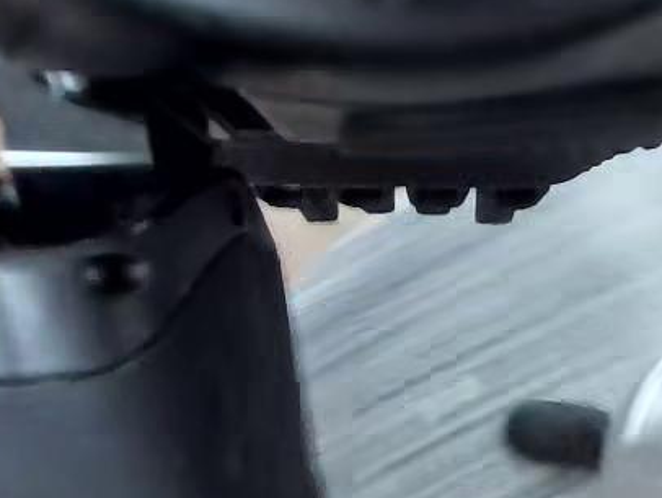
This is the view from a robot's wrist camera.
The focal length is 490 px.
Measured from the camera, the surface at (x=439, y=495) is 55 centimetres away.
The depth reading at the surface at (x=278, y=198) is 10 centimetres.
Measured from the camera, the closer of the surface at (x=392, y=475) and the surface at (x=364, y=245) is the surface at (x=392, y=475).
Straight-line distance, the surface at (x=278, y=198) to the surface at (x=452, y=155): 5 centimetres.
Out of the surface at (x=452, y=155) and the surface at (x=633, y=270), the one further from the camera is the surface at (x=633, y=270).
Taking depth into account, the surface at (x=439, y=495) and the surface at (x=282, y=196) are 56 centimetres apart.
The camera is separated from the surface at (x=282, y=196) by 10 centimetres.
